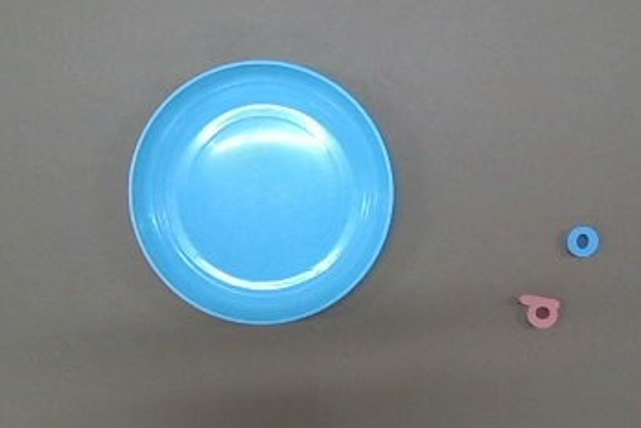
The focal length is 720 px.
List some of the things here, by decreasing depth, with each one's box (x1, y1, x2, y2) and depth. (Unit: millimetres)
- blue letter o: [565, 225, 600, 258], 570 mm
- blue plate: [129, 61, 394, 325], 553 mm

